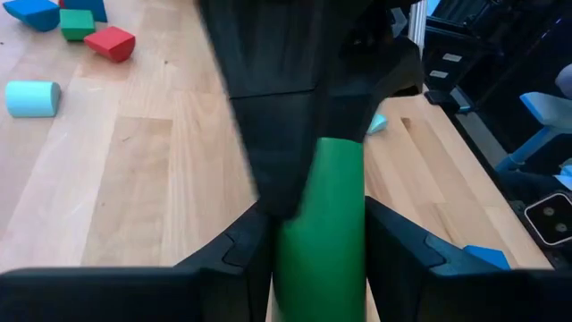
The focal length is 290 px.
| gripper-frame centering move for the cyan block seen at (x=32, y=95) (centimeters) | left by 22.0, then up by 2.8 |
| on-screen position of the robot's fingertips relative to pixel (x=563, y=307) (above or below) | above |
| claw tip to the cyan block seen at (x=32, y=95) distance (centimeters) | 26.4 |
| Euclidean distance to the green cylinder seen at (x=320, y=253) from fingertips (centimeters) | 2.9 |
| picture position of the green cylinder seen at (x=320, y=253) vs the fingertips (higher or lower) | lower |
